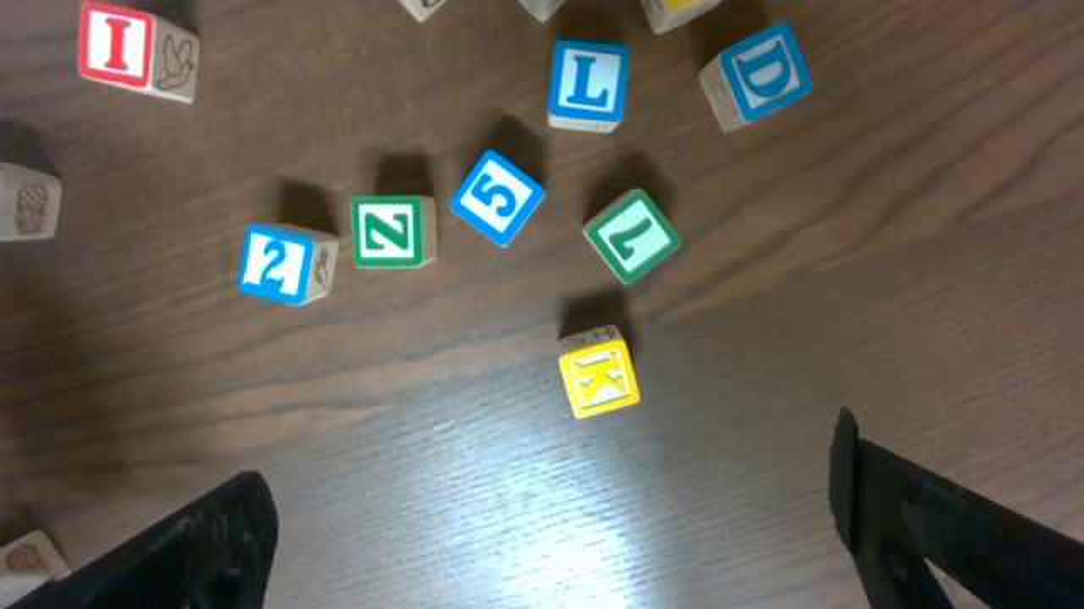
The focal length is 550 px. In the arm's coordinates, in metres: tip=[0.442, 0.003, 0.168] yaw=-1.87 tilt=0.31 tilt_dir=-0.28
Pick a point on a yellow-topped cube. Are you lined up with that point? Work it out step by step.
Yellow-topped cube: at (597, 362)
Going straight down, the gripper lands at: (541, 331)
Error right in the picture: about 0.024 m
Error up in the picture: about -0.008 m
Picture right, in the arm's axes = (cos(yaw), sin(yaw)) = (cos(-1.87), sin(-1.87)) = (-0.295, -0.956)
Picture up, in the arm's axes = (-sin(yaw), cos(yaw)) = (0.956, -0.295)
Move = error right * picture right + error up * picture up = 0.024 * (-0.295, -0.956) + (-0.008) * (0.956, -0.295) = (-0.015, -0.021) m
New position = tip + move = (0.442, 0.003) + (-0.015, -0.021) = (0.427, -0.018) m
Length of the move = sqrt((-0.015)^2 + (-0.021)^2) = 0.026 m
Lined up (within 0.02 m)? 0.026 >= 0.02, so no
